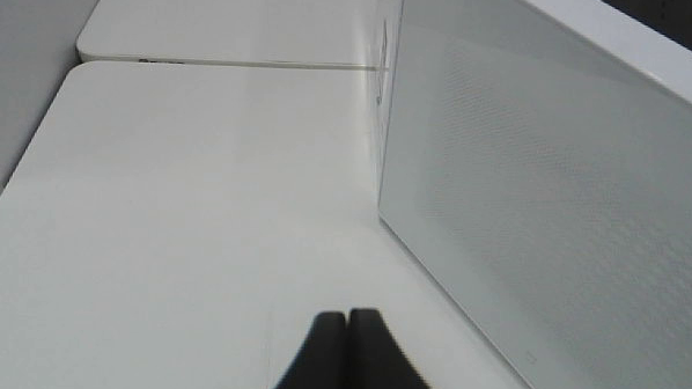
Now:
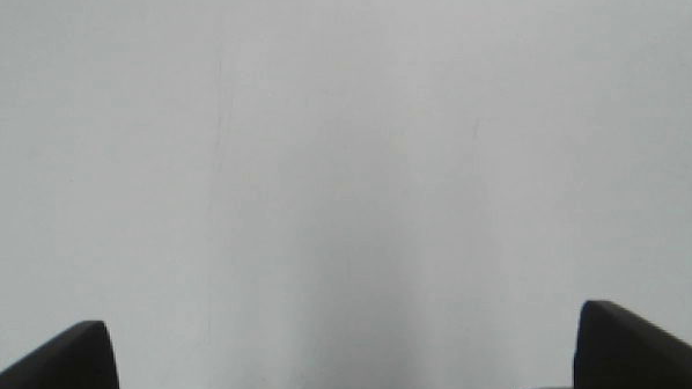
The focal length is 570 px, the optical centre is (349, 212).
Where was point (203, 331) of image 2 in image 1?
out of view
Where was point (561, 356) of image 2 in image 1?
out of view
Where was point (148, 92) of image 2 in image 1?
[214, 386]
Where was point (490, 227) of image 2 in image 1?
out of view
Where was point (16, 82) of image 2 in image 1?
[99, 379]
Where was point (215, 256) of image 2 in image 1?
out of view
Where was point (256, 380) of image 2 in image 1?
out of view
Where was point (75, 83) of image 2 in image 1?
[150, 379]
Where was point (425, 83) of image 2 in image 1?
[470, 375]
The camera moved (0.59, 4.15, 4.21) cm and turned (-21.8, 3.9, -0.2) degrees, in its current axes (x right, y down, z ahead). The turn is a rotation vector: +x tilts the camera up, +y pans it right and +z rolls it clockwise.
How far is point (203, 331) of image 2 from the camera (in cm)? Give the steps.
Match in image 1: out of view, so can't triangulate
Depth by eye: about 31.8 cm
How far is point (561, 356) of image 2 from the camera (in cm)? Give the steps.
Match in image 1: out of view, so can't triangulate
Depth by eye: about 32.8 cm
